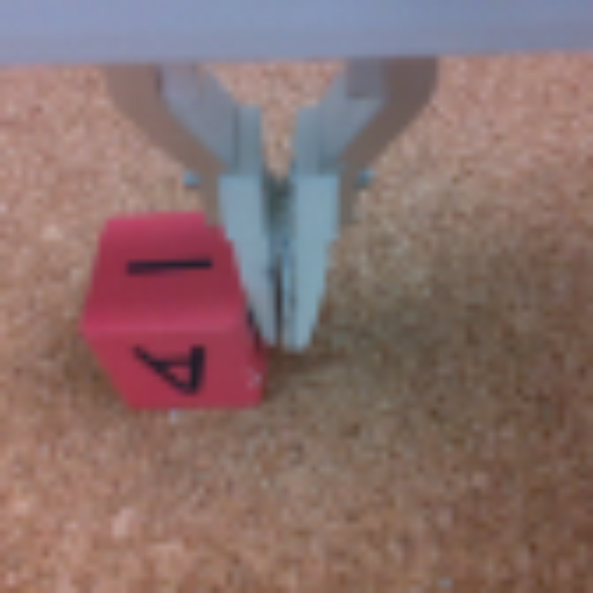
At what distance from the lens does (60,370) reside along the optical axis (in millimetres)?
195

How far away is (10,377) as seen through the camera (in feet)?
0.64

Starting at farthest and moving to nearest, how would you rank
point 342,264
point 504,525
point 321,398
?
point 342,264 → point 321,398 → point 504,525

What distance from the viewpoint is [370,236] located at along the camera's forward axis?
0.21 m

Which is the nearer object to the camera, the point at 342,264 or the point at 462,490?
the point at 462,490

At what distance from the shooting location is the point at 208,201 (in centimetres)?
19.8

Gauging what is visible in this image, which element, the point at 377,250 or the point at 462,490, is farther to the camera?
the point at 377,250

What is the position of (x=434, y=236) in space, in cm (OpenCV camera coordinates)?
(3.7, -1.7, 20.9)

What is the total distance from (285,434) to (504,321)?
0.06 m

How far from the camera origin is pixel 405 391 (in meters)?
0.18

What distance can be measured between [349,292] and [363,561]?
7.1 cm

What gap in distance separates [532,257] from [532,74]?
0.08 meters

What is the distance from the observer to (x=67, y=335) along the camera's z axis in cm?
20.1

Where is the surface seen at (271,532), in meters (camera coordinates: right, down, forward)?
(-0.007, 0.052, 0.163)

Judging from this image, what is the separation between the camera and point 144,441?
0.18 metres

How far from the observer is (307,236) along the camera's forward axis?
0.677 feet

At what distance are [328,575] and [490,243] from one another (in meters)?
0.10

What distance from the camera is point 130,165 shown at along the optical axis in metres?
0.24

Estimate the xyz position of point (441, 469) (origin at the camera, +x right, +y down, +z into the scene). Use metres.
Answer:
(0.031, 0.039, 0.168)

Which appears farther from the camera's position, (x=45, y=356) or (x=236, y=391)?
(x=45, y=356)

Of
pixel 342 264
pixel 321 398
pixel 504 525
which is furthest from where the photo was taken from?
pixel 342 264

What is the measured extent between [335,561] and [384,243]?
89 millimetres

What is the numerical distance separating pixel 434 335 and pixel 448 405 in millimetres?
20
